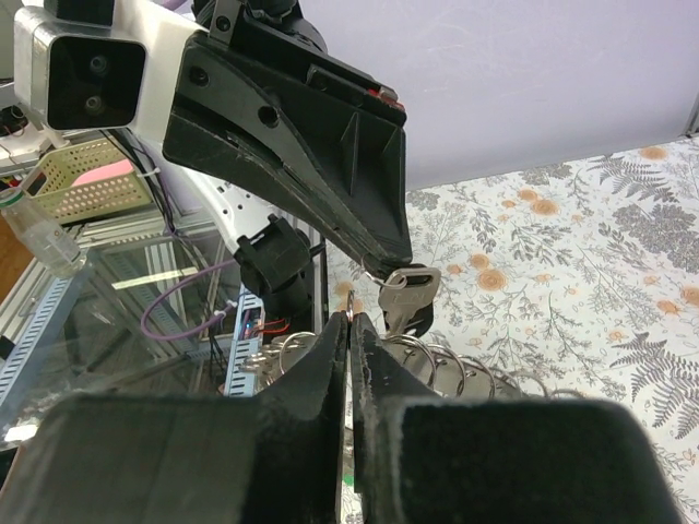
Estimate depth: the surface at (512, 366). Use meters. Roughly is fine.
0.50 meters
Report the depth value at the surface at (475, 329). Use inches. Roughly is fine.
21 inches
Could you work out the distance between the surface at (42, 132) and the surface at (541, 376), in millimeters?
1376 millimeters
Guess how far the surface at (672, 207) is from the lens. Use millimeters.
626 millimeters
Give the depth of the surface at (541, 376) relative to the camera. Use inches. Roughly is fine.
19 inches
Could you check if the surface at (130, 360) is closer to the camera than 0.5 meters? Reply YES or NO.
NO
